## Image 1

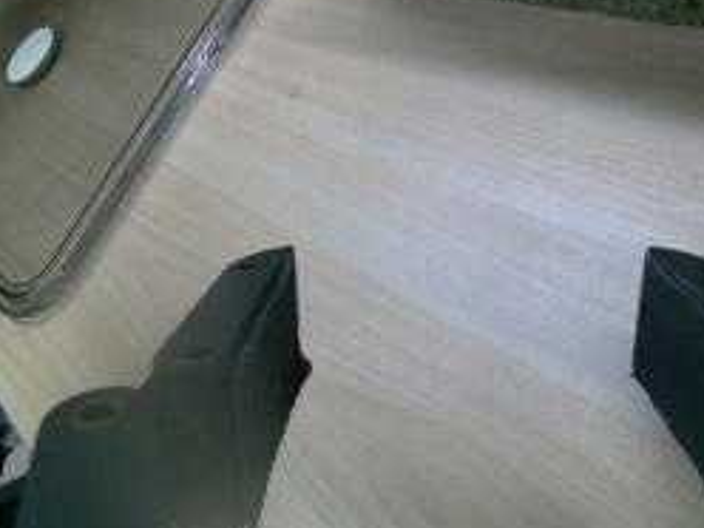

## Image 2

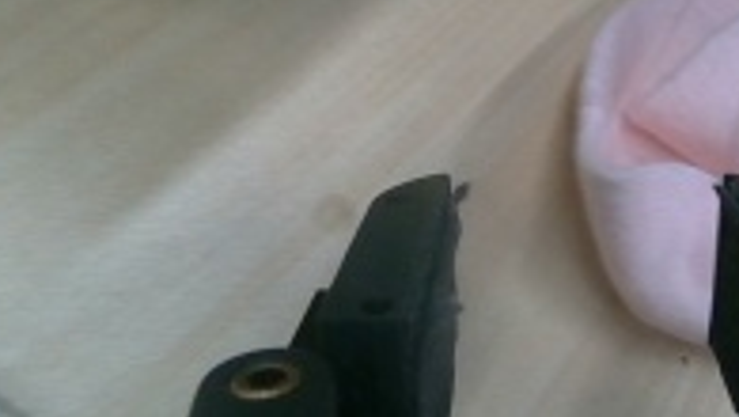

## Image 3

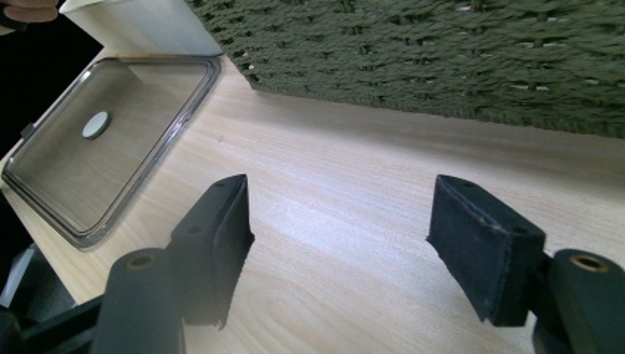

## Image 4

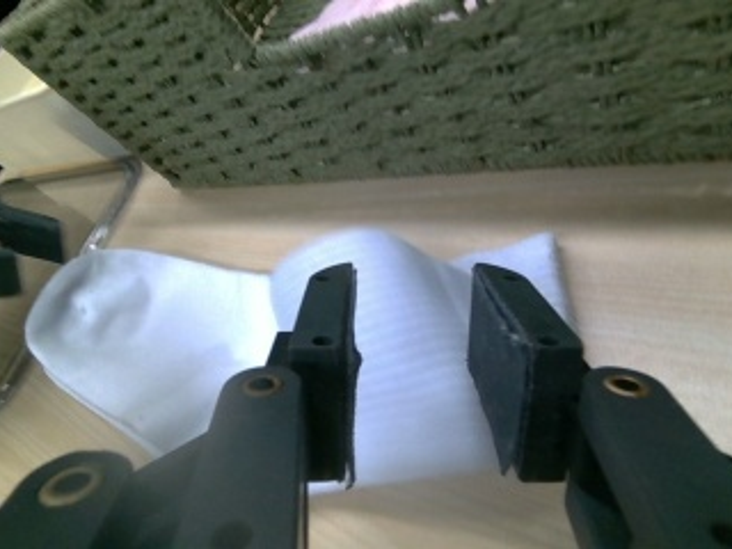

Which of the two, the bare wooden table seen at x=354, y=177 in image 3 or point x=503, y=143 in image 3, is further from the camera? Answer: The bare wooden table seen at x=354, y=177 in image 3 is further away.
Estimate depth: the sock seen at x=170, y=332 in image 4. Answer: It's roughly 24.3 cm from the lens.
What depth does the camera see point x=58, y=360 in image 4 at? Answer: I'd say 25.2 cm.
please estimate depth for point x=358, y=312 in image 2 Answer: It's roughly 7.2 cm from the lens.
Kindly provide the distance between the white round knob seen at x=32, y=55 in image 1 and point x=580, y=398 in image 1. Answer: Straight line: 33.3 cm.
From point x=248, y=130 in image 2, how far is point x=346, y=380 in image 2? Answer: Estimated: 6.1 cm.
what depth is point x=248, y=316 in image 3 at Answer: 16.1 cm.
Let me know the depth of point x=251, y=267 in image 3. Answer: It's 17.5 cm away.
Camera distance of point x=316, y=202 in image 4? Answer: Depth: 24.0 cm.
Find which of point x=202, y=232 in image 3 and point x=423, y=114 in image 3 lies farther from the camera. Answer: Point x=423, y=114 in image 3, by depth.
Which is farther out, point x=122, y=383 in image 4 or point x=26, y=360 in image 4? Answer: The more distant is point x=26, y=360 in image 4.
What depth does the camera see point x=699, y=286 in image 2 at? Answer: I'd estimate 11.1 cm.
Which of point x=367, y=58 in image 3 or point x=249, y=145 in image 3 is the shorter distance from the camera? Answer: Point x=367, y=58 in image 3 is the nearer one.
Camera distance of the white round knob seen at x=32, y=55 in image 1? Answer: Roughly 33.8 cm.
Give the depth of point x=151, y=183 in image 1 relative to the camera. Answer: It's roughly 24.2 cm from the lens.
